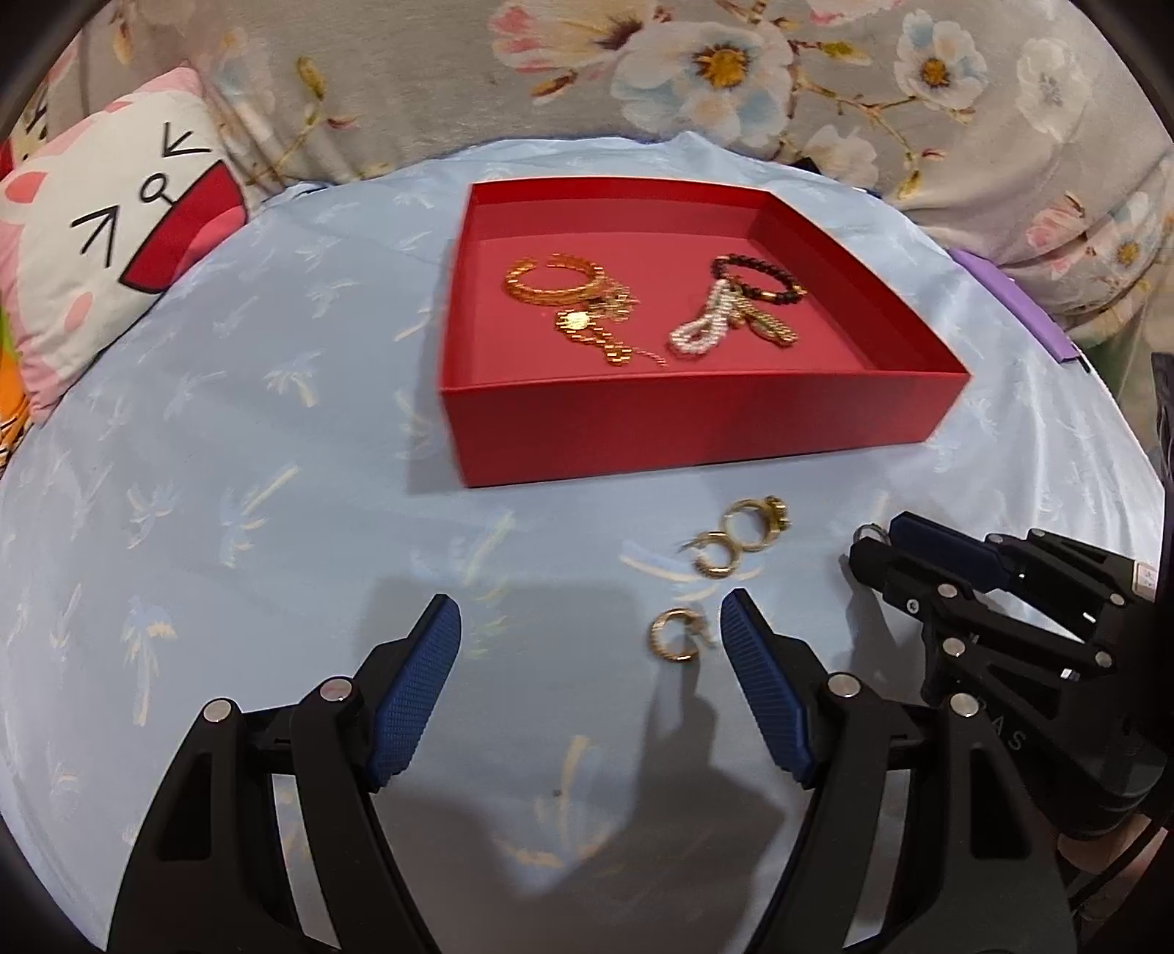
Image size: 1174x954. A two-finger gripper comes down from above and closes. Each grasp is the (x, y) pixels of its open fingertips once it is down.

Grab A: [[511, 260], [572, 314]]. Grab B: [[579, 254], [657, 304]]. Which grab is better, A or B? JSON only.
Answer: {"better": "A", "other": "slips"}

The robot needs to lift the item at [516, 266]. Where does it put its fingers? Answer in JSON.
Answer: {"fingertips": [[497, 274], [617, 288]]}

